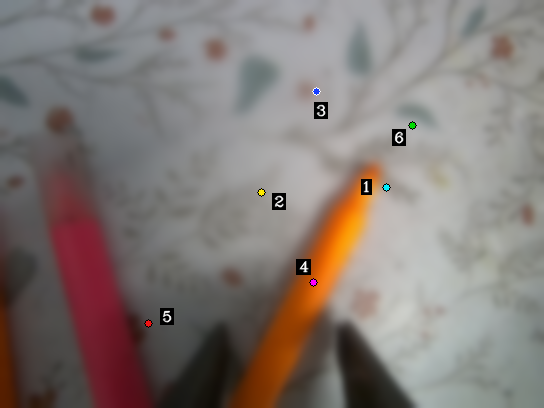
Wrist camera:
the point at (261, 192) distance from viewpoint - 110 millimetres
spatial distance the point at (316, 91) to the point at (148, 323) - 128 millimetres
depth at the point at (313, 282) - 93 millimetres
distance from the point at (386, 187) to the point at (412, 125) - 36 millimetres
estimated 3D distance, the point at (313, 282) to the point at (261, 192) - 44 millimetres
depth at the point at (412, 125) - 119 millimetres
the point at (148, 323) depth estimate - 100 millimetres
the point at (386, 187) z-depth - 113 millimetres
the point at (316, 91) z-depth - 118 millimetres
